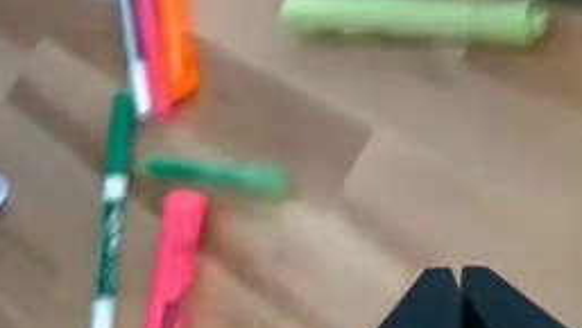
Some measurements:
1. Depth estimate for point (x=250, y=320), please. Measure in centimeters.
32.6 centimeters.
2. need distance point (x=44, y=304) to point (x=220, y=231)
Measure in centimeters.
11.0 centimeters.
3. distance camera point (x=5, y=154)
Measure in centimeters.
44.1 centimeters.
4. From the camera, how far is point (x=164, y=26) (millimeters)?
393 millimeters.
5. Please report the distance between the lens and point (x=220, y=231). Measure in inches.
13.7 inches.
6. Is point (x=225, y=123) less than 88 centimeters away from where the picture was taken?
Yes.
